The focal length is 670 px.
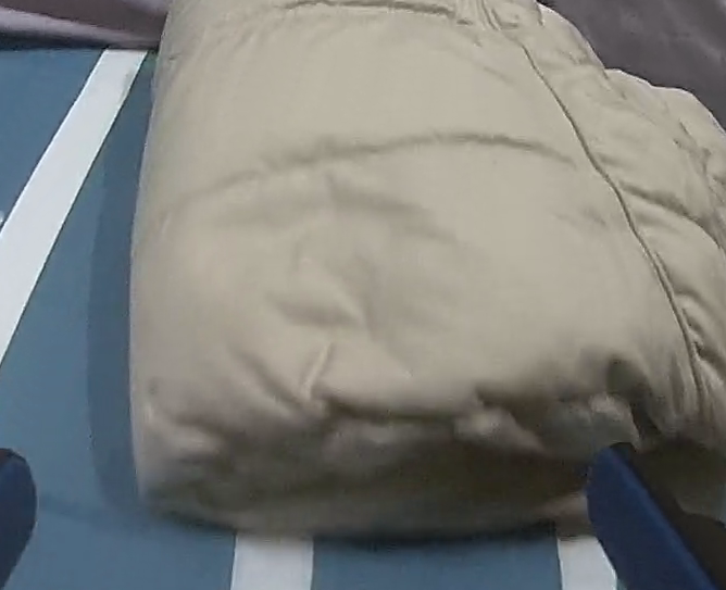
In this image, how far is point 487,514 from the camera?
23.5cm

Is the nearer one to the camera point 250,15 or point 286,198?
point 286,198

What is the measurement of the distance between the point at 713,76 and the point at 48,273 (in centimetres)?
46.0

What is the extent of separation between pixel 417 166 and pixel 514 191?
32mm

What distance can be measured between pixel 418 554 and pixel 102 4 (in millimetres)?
367

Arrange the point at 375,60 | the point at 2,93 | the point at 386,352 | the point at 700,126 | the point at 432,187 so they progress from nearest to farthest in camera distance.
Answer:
the point at 386,352 → the point at 432,187 → the point at 375,60 → the point at 700,126 → the point at 2,93

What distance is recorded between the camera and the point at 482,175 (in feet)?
0.681

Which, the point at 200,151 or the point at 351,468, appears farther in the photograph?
the point at 200,151

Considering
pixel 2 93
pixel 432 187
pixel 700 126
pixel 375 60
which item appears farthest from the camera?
pixel 2 93

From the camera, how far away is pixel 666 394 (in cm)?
19.9

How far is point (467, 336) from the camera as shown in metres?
0.180

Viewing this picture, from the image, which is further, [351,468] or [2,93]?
[2,93]

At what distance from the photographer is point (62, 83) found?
0.367 metres

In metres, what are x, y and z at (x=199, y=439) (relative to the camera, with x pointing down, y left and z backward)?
(0.044, 0.049, -0.196)

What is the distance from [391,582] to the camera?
229 millimetres

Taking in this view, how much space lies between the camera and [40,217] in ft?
0.964

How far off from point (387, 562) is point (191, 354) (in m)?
0.108

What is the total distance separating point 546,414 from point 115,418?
0.516 ft

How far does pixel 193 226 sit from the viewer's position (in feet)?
0.695

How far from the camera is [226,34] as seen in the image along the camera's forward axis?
0.263 metres

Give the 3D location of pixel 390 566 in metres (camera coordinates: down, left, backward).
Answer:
(0.100, -0.011, -0.233)

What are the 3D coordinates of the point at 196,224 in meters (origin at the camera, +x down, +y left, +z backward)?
(-0.023, 0.054, -0.212)
